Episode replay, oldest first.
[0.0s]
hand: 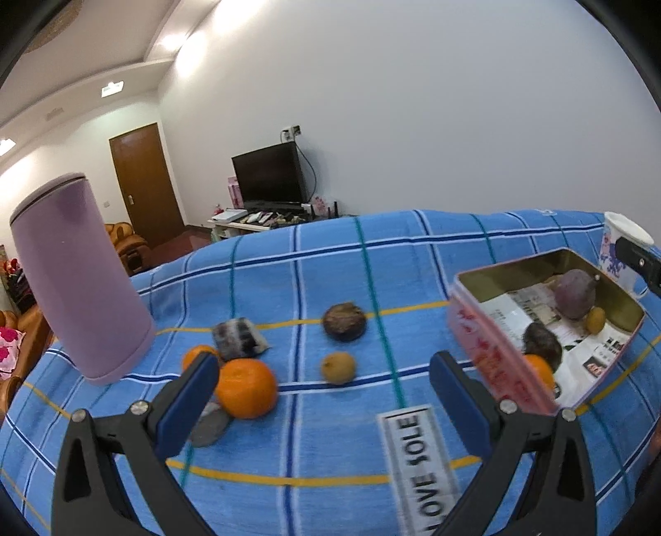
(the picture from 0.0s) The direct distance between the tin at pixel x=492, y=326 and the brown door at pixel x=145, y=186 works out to 462 cm.
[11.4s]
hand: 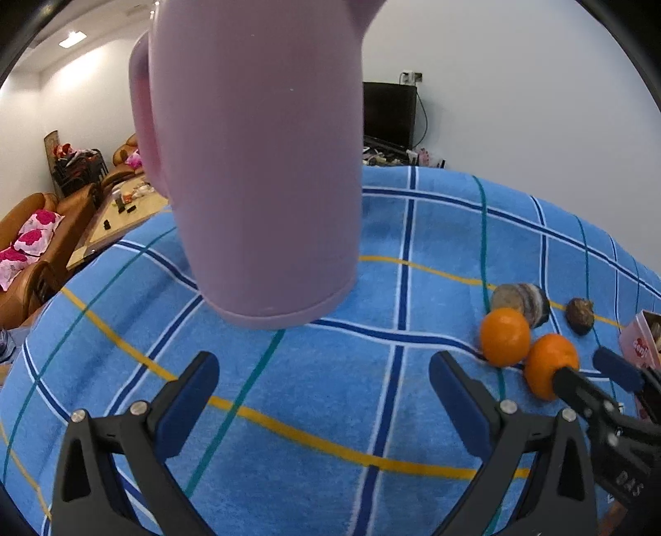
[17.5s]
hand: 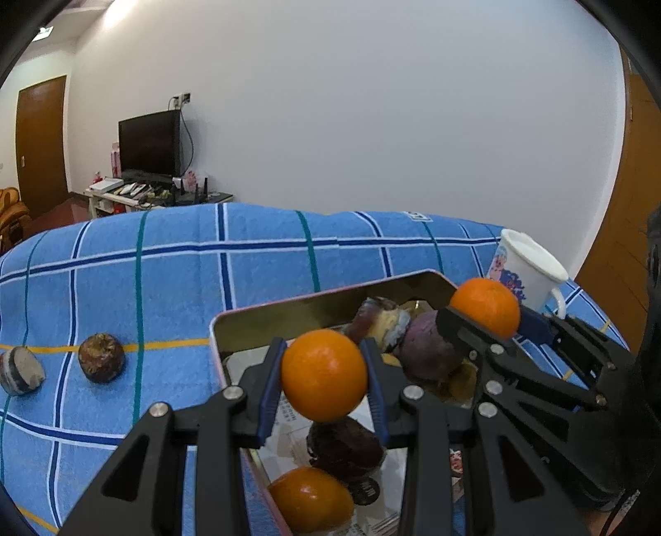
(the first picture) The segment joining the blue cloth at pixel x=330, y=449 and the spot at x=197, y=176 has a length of 357 cm.
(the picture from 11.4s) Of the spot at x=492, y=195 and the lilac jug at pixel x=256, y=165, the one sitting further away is the spot at x=492, y=195.
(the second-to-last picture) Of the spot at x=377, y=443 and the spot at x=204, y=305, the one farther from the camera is the spot at x=204, y=305.
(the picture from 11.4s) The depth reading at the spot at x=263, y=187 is 11 cm.
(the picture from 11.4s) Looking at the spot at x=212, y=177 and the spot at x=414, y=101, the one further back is the spot at x=414, y=101.
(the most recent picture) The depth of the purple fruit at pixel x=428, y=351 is 16 cm.
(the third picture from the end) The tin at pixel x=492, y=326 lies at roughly 14 cm from the camera.
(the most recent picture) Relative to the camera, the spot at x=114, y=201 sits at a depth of 123 cm.
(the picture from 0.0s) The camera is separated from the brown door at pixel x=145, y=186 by 319 cm.
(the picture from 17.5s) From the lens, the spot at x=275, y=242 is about 22 cm away.
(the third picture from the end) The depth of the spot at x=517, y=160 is 79 cm.
